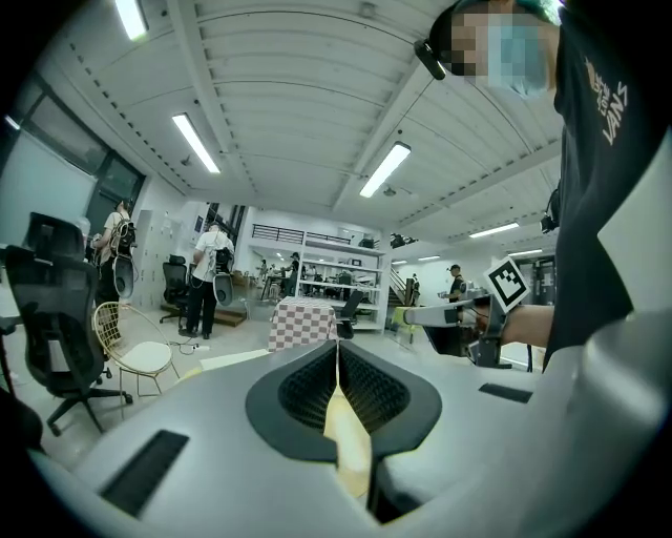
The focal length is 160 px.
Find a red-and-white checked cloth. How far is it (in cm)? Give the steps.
Location: (301, 321)
Edges: (271, 324), (336, 324)
Size in pixels = 336 - 271 = 65 px
Actual size ≈ 71.3 cm
Distance from the camera = focal length × actual size / size in pixels = 160 × 71.3 / 65 = 175.5 cm
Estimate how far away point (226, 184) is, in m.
3.09
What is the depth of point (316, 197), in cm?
361.8
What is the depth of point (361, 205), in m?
3.77
